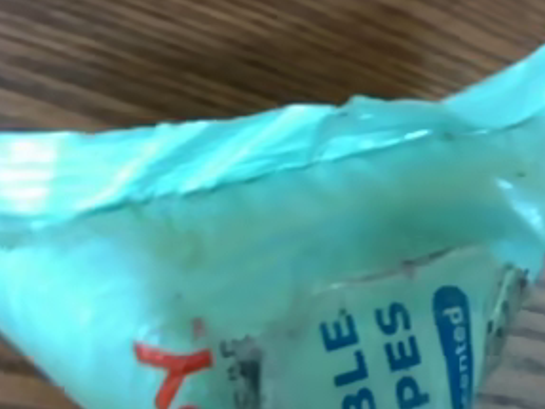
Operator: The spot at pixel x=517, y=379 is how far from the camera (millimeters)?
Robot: Approximately 119 mm.
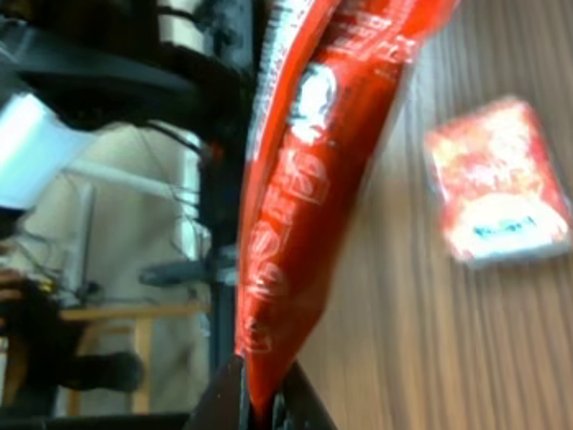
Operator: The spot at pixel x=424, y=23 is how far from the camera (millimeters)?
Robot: Approximately 70 mm.
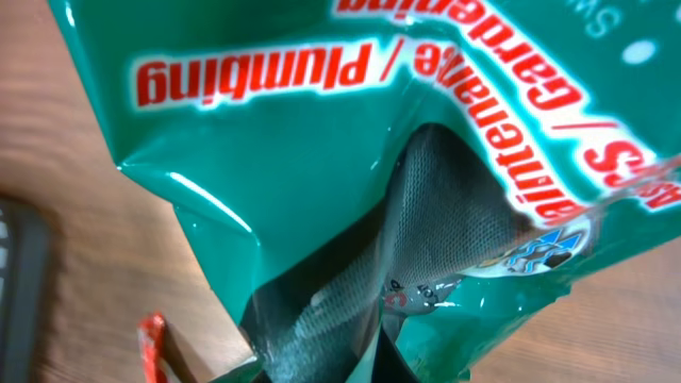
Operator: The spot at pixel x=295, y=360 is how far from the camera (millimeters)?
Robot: Approximately 61 mm.
